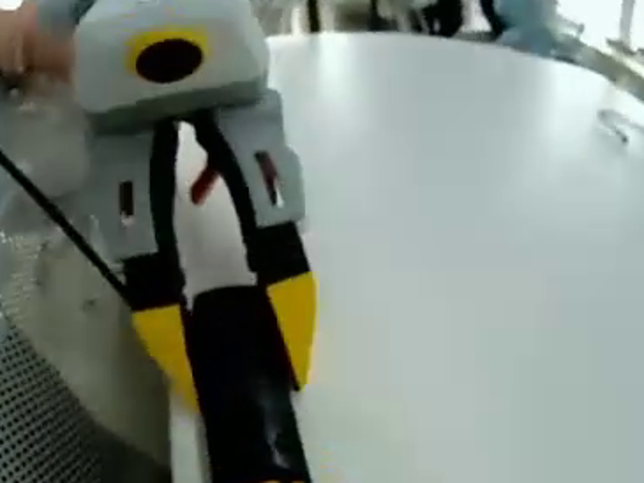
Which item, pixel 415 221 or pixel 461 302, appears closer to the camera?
pixel 461 302

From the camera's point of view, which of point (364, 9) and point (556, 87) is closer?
point (556, 87)

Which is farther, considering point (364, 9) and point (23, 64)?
point (364, 9)

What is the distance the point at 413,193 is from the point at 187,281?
0.169 metres

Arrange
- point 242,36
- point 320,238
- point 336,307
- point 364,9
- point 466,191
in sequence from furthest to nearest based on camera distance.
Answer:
point 364,9, point 466,191, point 320,238, point 336,307, point 242,36

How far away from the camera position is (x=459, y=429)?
0.473 ft

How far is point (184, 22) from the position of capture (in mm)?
95

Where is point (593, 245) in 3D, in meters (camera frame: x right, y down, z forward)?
(0.218, -0.007, 0.242)

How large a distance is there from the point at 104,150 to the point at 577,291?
280mm

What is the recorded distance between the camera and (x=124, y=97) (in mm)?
116

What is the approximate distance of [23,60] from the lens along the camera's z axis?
0.485 ft

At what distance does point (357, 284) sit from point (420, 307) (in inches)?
1.45

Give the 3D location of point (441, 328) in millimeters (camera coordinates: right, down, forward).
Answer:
(63, 43, 184)

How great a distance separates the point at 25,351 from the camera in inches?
5.74

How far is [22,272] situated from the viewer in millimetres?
170

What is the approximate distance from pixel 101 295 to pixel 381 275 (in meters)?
0.168

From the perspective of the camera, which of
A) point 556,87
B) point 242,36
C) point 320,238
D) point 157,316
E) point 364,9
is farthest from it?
point 364,9

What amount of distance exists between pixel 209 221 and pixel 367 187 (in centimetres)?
11.5

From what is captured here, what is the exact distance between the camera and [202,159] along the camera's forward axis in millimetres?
296

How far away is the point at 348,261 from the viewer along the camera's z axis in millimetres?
215

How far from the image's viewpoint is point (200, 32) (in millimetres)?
100

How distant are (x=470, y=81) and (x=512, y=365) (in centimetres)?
46.3

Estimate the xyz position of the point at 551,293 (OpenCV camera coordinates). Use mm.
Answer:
(147, 27, 204)
